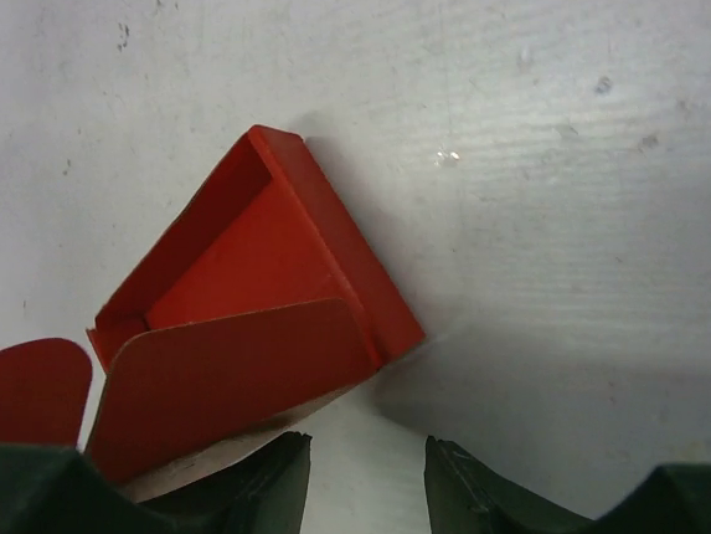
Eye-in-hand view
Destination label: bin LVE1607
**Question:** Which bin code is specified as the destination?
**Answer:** The specified destination bin code is LVE1607.

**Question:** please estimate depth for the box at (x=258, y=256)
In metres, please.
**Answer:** Close to 0.181 meters.

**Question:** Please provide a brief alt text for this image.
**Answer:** Red box near a gripper on a pale surface

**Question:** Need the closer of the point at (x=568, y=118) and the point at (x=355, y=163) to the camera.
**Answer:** The closer one is the point at (x=568, y=118).

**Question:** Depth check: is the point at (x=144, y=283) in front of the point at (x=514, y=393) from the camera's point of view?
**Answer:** No

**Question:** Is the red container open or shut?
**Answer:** The red container is open.

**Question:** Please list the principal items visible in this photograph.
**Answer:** Red box, dark gripper fingers, pale surface

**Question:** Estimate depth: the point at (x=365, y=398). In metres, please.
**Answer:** Around 0.167 meters.

